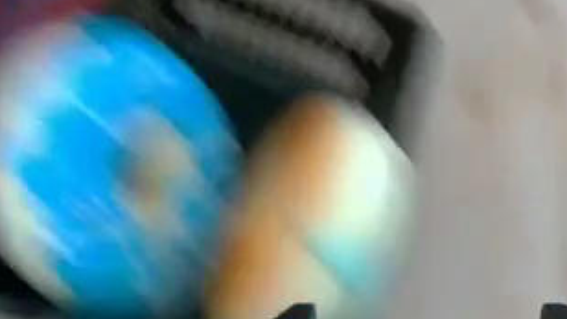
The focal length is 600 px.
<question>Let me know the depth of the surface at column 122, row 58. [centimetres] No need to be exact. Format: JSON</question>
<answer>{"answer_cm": 17}</answer>
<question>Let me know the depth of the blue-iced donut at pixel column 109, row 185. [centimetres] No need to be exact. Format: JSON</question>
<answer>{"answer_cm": 16}</answer>
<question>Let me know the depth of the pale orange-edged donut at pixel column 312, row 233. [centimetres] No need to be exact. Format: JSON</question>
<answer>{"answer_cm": 16}</answer>
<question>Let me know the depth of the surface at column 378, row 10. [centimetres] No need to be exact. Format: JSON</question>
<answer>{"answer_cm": 25}</answer>
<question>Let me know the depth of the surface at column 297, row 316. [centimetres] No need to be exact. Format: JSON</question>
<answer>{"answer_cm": 10}</answer>
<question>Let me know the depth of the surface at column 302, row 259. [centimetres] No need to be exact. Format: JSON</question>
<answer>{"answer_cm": 16}</answer>
